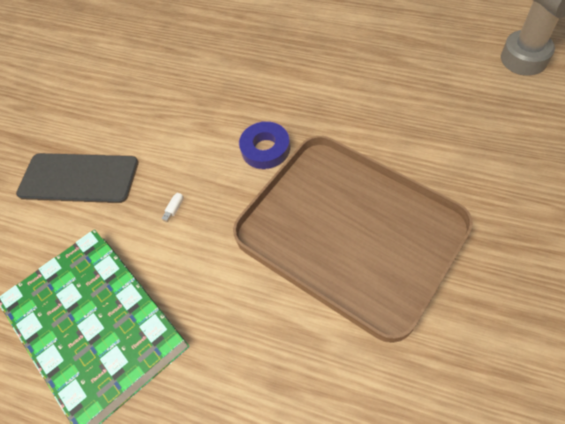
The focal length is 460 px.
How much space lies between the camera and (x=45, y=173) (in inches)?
26.52

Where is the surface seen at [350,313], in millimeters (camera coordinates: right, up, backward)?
(76, -114, -514)

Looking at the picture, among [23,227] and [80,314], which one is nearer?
[80,314]

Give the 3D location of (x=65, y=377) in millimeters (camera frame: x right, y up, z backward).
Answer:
(-230, -176, -506)

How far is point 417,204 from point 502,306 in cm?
16.0

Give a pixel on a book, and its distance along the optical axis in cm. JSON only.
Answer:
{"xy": [91, 329], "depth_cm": 53.0}

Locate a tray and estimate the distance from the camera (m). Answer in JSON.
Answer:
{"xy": [355, 235], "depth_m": 0.580}

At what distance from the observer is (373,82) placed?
71.0cm

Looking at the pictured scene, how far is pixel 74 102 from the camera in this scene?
2.464ft

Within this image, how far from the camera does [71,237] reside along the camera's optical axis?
2.054 ft

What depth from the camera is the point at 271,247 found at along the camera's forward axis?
58.4 centimetres

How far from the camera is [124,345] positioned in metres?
0.52

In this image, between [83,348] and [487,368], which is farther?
[83,348]

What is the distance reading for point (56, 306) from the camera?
21.58 inches

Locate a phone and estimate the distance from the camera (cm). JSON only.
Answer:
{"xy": [79, 177], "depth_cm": 66.4}

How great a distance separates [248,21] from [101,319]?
55.0 centimetres

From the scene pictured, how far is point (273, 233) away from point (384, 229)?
0.467 ft

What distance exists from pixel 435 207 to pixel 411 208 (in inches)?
1.22

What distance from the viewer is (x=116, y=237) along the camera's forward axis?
619mm

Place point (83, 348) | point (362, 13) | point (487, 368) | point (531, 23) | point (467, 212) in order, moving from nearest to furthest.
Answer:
point (487, 368) < point (83, 348) < point (467, 212) < point (531, 23) < point (362, 13)
